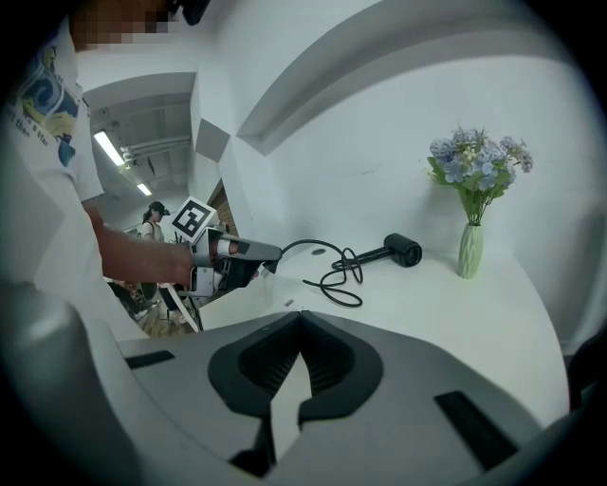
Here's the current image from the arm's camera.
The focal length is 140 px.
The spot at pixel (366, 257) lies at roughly 0.415m from the camera.
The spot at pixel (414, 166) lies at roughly 0.342m from the camera.
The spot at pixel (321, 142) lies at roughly 0.537m from the camera.
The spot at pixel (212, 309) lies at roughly 0.389m from the camera.
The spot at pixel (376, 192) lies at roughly 0.460m from the camera.
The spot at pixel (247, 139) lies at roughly 0.756m from the camera.
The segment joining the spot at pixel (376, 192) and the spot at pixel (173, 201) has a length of 5.760m.
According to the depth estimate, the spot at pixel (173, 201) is 3.733m from the camera.
